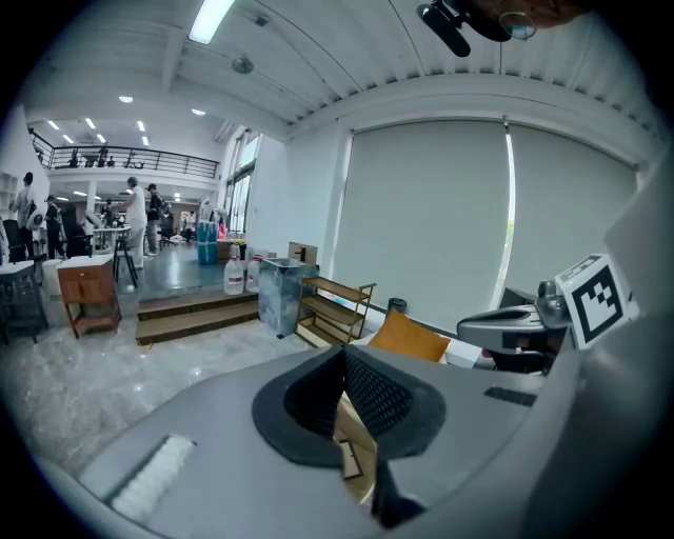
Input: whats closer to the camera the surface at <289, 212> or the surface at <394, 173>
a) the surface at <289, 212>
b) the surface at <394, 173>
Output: b
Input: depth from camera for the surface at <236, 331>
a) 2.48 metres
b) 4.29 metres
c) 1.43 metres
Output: c
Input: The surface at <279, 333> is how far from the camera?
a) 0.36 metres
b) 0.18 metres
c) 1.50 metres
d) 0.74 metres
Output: c
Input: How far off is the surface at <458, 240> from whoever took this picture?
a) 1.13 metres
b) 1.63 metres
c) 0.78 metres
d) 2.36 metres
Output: a
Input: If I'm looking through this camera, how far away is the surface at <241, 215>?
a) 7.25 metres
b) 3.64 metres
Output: b
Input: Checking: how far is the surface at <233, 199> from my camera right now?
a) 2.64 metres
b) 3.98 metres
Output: b
